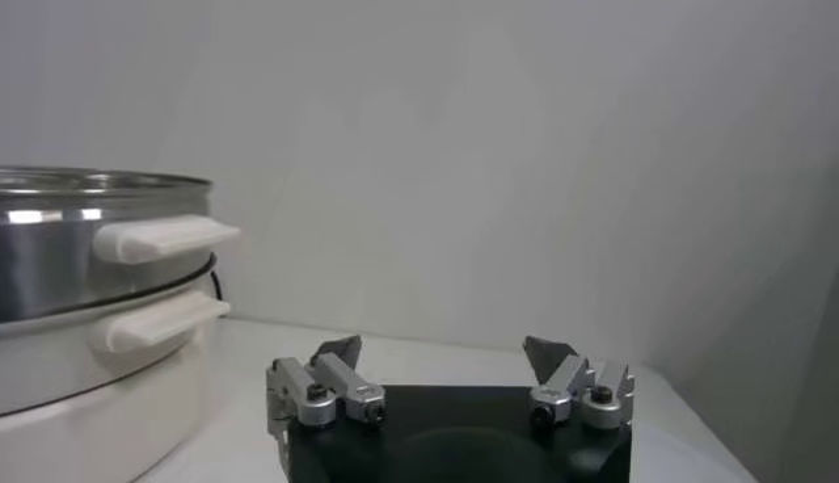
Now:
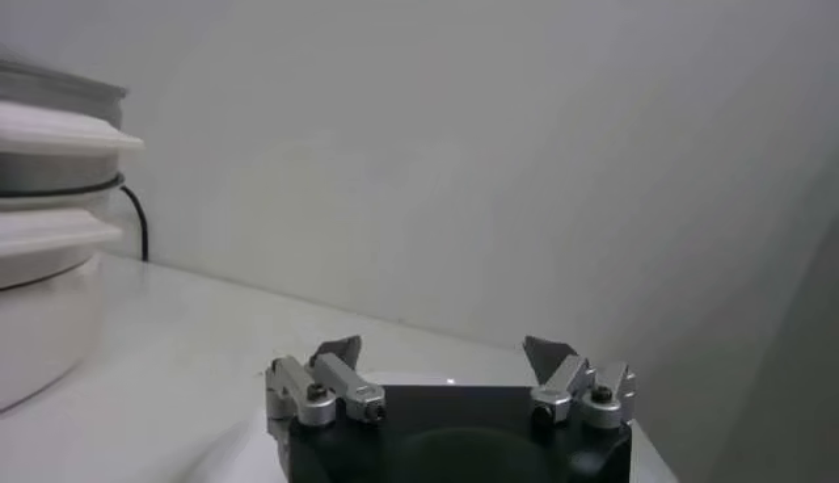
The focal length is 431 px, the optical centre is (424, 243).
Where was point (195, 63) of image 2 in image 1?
[246, 137]
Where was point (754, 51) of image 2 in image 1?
[759, 49]
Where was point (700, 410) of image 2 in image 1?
[761, 394]
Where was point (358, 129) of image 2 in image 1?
[396, 174]
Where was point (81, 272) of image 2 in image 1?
[196, 341]
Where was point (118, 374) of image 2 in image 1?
[231, 424]
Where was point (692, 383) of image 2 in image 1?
[749, 369]
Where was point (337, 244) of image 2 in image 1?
[391, 280]
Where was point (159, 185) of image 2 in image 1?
[226, 248]
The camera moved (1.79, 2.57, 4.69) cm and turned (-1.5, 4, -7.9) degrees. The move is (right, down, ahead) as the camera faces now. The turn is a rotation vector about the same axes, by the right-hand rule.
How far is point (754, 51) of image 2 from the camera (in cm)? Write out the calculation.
Same point in image 1: (759, 49)
Lens distortion: small
With the camera's turn undone = (759, 49) rotated by (1.5, -4, 7.9) degrees = (739, 90)
Shift in y = 90 - 51 = 39 px
Pixels from centre = 90 - 243 = -153 px
Depth = (focal length * move down - pixels from centre * move ahead) / shift = (431 * 2.57 - (-153) * 4.69) / 39 = (1107.67 - (-717.57)) / 39 = 1825.24 / 39 = 46.8 cm
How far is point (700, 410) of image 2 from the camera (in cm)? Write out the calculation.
Same point in image 1: (761, 394)
Lens distortion: small
With the camera's turn undone = (761, 394) rotated by (1.5, -4, 7.9) degrees = (691, 415)
Shift in x = 691 - 700 = -9 px, too small to triangulate
Depth by eye ≈ 54.7 cm
